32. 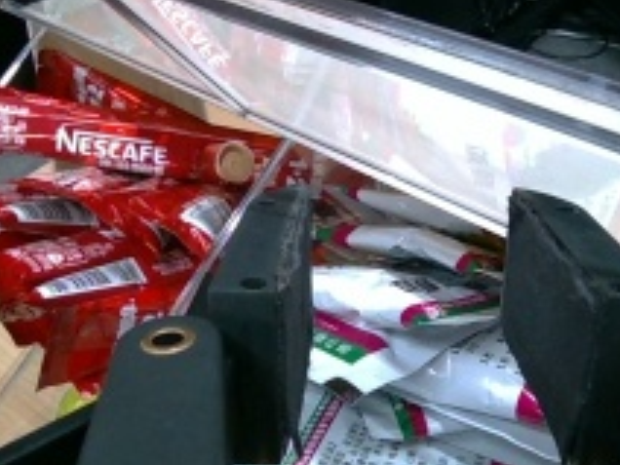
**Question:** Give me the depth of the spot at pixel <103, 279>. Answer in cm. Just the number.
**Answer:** 18.9

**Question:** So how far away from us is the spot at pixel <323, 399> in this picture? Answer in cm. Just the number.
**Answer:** 18.4

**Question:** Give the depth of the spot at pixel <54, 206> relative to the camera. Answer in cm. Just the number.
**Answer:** 21.3

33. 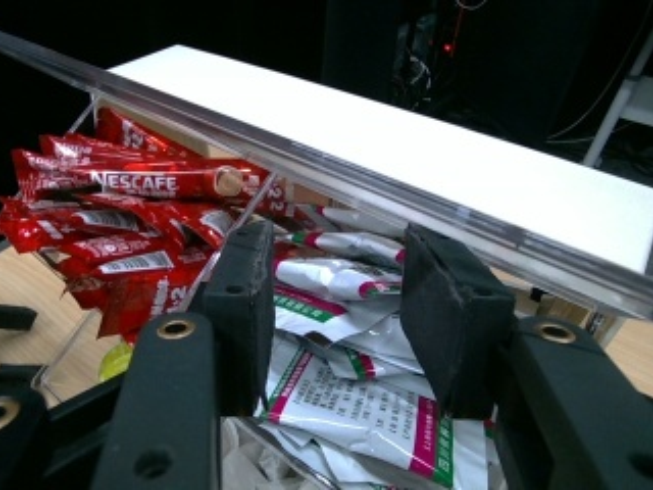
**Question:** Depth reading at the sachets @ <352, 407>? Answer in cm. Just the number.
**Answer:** 15.3

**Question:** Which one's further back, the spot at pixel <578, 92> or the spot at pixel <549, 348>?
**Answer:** spot at pixel <578, 92>

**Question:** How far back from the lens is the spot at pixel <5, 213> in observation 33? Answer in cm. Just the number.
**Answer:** 21.0

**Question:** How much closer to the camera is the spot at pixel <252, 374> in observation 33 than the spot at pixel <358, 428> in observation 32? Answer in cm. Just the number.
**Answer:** 9.8

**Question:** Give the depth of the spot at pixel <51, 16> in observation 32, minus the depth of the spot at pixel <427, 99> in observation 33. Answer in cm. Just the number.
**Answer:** -161.9

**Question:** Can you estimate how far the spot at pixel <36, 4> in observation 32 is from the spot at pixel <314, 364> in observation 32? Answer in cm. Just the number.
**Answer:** 17.1

